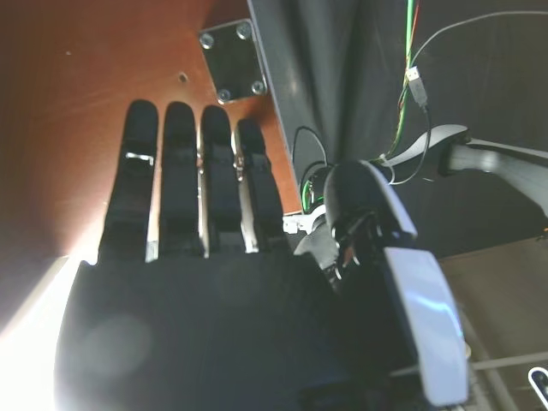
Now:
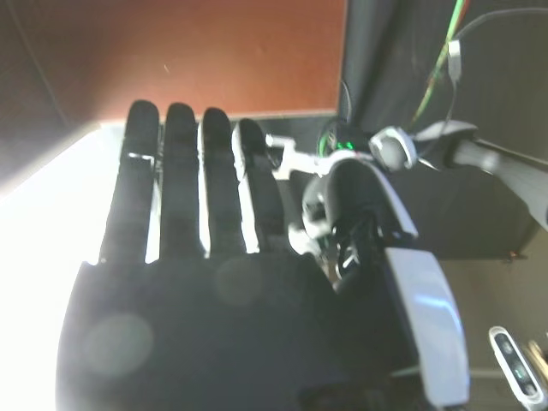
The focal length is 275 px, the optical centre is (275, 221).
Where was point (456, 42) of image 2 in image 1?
[414, 68]
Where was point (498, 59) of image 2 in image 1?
[474, 42]
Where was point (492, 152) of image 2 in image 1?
[490, 152]
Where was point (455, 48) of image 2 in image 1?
[414, 75]
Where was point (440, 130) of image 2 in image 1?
[425, 143]
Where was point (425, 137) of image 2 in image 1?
[409, 155]
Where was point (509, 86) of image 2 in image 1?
[493, 66]
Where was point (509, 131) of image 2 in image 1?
[506, 109]
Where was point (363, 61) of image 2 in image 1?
[335, 82]
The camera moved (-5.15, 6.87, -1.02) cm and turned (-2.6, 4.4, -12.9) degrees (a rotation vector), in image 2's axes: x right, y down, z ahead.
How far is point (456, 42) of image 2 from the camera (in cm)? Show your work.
In image 1: (414, 68)
Lens distortion: too large to triangulate
Estimated depth ≈ 31.7 cm
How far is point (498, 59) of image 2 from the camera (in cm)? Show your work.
In image 1: (474, 42)
Lens distortion: too large to triangulate
Estimated depth ≈ 68.9 cm
